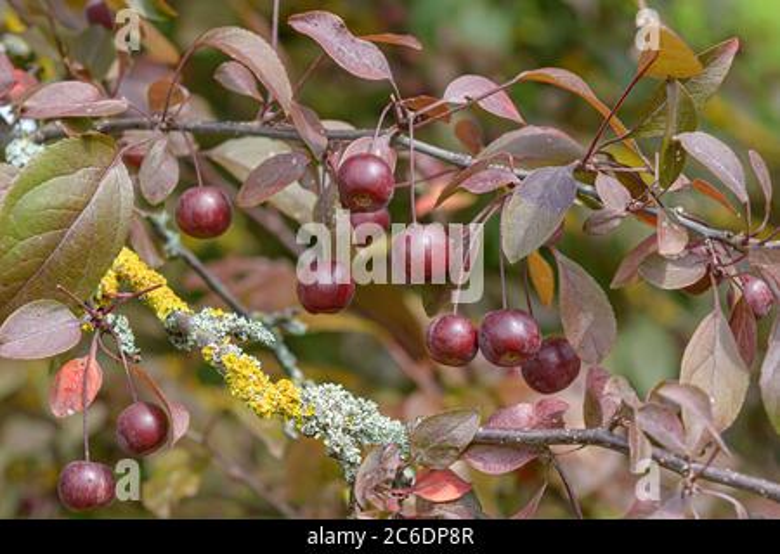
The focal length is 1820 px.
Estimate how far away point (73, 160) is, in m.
0.457
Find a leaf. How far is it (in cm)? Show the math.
Position in the image: (716, 367)
Edges: (706, 317), (728, 425)
Size in pixels = √((728 − 706)² + (425 − 317)²) = 110 px
True size ≈ 2.7 cm
Distance = focal length × true size ÷ size in pixels = 1820 × 2.7 ÷ 110 = 44.7 cm
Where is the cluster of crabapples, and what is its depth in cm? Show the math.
Position in the image: (101, 476)
Edges: (66, 506), (162, 409)
Size in pixels = √((162 − 66)² + (506 − 409)²) = 136 px
True size ≈ 3.4 cm
Distance = focal length × true size ÷ size in pixels = 1820 × 3.4 ÷ 136 = 45.5 cm
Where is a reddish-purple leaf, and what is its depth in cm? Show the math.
Position in the image: (585, 312)
Edges: (559, 251), (600, 360)
Size in pixels = √((600 − 559)² + (360 − 251)²) = 116 px
True size ≈ 3.1 cm
Distance = focal length × true size ÷ size in pixels = 1820 × 3.1 ÷ 116 = 48.6 cm
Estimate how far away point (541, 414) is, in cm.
47.7
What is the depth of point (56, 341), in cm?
44.2
